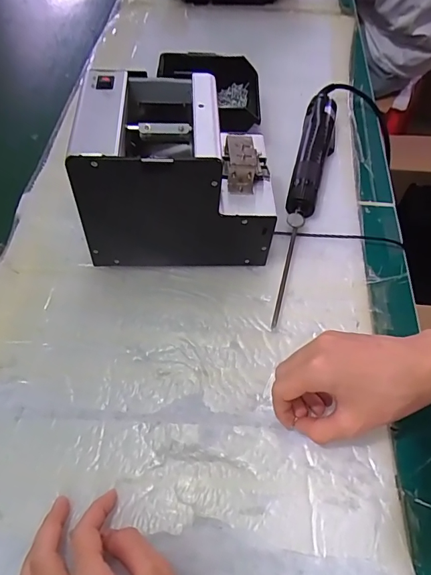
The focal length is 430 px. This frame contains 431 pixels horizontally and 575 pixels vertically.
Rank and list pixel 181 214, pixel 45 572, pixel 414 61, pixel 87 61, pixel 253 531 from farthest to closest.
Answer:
1. pixel 414 61
2. pixel 87 61
3. pixel 181 214
4. pixel 253 531
5. pixel 45 572

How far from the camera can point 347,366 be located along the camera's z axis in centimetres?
30.6

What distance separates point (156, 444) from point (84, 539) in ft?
0.299

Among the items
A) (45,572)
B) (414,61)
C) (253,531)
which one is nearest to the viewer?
(45,572)

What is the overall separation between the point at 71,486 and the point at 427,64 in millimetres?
1224

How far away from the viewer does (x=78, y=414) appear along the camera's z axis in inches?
14.46

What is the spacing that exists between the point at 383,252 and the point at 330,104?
0.215 meters

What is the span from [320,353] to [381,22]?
1.008m

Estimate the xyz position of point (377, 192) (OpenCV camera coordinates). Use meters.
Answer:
(0.200, -0.117, 0.536)

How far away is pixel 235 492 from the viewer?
33.5 cm

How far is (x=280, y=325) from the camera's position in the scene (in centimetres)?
42.0

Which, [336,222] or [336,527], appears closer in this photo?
[336,527]

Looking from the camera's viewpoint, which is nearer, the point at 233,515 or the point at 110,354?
the point at 233,515

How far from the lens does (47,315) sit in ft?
1.390

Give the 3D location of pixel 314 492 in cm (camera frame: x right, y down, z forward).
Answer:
(7.7, 16.0, 33.6)

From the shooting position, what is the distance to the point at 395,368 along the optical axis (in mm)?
305

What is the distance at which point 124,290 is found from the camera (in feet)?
1.445

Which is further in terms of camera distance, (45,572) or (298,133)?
(298,133)

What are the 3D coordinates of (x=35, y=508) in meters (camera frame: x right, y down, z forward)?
(-0.135, 0.166, 0.325)

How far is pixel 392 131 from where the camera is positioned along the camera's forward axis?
1.199 metres

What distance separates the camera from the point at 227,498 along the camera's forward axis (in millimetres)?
332

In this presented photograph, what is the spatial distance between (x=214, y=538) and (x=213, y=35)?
0.789 metres

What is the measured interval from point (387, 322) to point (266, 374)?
0.138m
